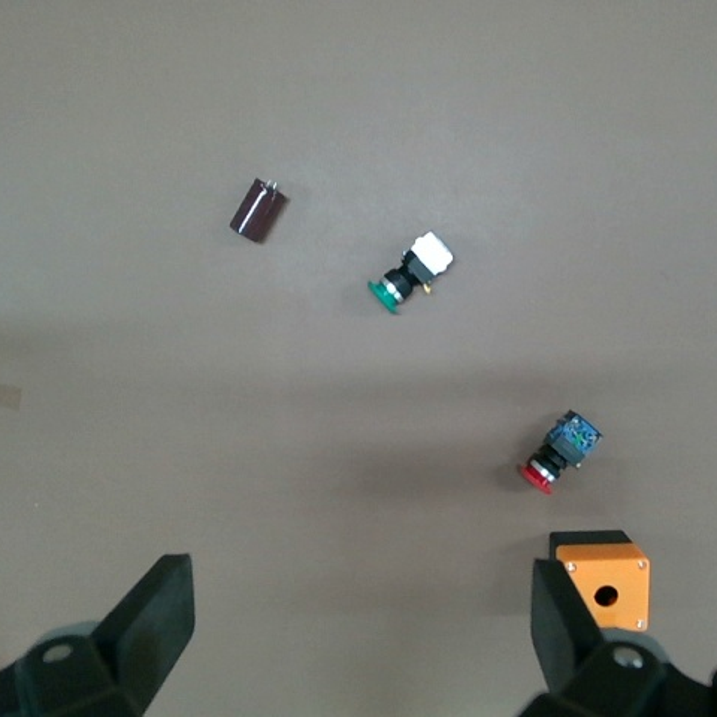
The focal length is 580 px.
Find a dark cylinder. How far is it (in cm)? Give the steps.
Pixel: (259, 209)
Endpoints: (245, 236), (274, 184)
Size in pixels = sqrt((274 - 245)^2 + (236 - 184)^2) = 60 px
Physical size: about 5.4 cm
Distance from the camera = focal length * physical size / size in pixels = 580 * 5.4 / 60 = 52.2 cm
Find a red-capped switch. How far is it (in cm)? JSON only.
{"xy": [559, 450], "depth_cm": 54.2}
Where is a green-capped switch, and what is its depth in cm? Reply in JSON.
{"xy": [410, 274], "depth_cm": 52.7}
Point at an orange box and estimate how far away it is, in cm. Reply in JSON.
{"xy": [604, 583], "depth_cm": 52.4}
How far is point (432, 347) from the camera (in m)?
0.558
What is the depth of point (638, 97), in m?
0.523
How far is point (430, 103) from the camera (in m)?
0.527
